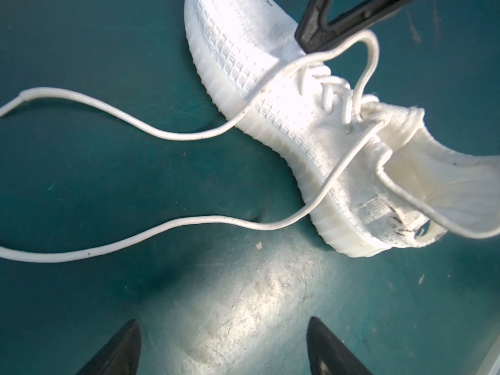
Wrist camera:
Prompt: Does shifting the gripper leftward increase its distance from the shoe located at (409, 182)?
[A] No [B] Yes
Response: B

Prompt: To line the gripper up with the ribbed sole located at (340, 235) along the image's horizontal axis, should it move left or right?
[A] right [B] left
Response: A

